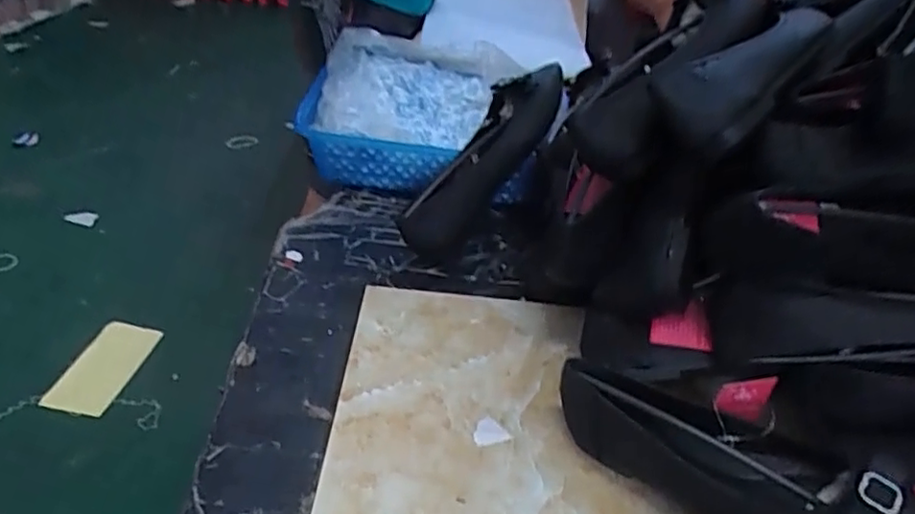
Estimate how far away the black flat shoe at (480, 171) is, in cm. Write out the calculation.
Edges: (554, 64), (418, 253)
Actual size across the view ≈ 24.7 cm
Size in pixels = √((554 - 418)² + (253 - 64)²) = 233 px
Focal length ≈ 650 px
Distance from the camera = focal length × actual size / size in pixels = 650 × 24.7 / 233 = 68.9 cm
